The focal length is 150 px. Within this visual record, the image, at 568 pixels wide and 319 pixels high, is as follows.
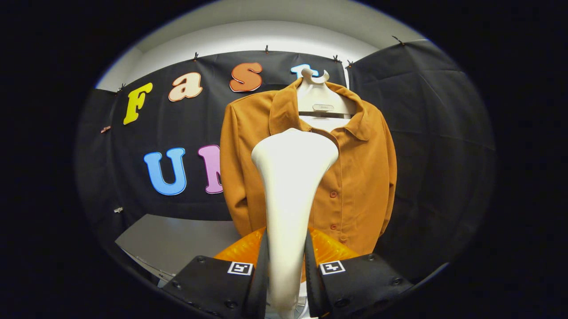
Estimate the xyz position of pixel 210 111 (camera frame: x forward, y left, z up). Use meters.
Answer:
(0.687, 0.432, 0.348)

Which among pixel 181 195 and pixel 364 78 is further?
pixel 364 78

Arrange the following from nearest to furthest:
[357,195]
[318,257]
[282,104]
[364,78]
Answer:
[318,257] < [282,104] < [357,195] < [364,78]

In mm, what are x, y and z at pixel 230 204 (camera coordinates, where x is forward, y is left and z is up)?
(259, 109, -86)

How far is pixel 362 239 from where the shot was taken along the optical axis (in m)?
0.30

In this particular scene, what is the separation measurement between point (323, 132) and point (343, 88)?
0.535 feet

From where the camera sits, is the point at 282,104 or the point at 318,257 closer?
the point at 318,257

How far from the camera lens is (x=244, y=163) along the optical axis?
0.26 m

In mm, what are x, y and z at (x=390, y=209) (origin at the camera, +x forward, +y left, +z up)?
(342, -320, -155)

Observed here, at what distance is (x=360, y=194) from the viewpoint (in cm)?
30.0

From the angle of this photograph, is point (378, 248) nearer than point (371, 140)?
No

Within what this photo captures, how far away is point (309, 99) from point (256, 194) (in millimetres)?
253

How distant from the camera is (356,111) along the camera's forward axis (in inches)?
11.78

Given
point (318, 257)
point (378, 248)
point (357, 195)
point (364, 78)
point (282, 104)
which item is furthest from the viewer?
point (364, 78)

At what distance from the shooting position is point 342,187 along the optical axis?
29.0 centimetres

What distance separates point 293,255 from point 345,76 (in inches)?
53.80

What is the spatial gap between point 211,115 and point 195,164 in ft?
1.06

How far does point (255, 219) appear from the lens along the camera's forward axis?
0.27 m

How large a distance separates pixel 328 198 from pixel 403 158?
0.64 m

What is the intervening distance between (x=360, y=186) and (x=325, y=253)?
0.26 metres

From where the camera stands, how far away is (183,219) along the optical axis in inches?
15.51

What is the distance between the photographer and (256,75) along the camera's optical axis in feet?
2.40

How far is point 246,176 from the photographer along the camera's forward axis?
0.872 feet
